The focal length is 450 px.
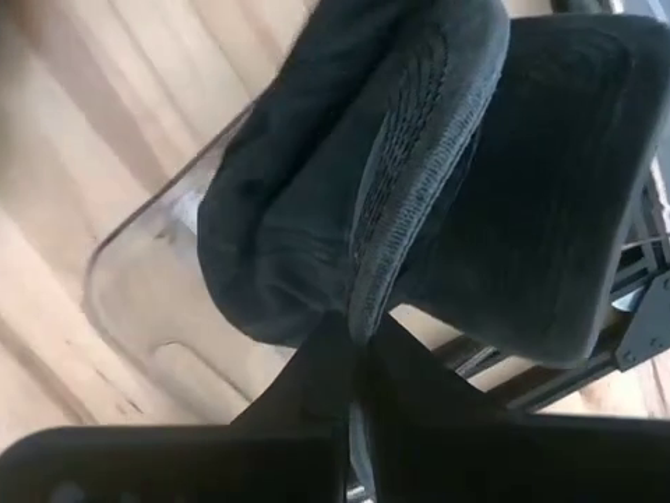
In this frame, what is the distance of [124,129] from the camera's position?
253mm

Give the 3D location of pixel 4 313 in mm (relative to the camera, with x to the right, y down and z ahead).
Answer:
(-208, 39, 268)

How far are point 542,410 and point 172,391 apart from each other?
271 mm

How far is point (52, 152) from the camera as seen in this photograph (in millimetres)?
248

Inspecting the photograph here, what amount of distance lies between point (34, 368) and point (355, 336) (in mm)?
284

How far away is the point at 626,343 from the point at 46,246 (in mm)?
393

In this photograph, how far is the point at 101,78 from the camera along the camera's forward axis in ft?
0.80

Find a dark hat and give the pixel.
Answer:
(422, 166)

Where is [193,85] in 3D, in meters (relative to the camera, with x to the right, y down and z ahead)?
(-0.081, -0.095, 0.254)

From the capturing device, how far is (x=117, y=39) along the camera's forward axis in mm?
239

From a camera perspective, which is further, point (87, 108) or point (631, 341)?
point (631, 341)

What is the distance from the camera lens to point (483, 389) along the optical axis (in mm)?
342

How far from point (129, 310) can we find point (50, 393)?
0.266 feet

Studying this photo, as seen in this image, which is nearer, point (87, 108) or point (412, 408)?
point (412, 408)

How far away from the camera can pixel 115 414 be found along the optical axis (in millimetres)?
302

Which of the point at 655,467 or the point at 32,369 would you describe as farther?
the point at 32,369

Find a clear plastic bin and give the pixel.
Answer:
[164,329]

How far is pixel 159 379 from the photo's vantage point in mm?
301

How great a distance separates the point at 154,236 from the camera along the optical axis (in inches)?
10.76
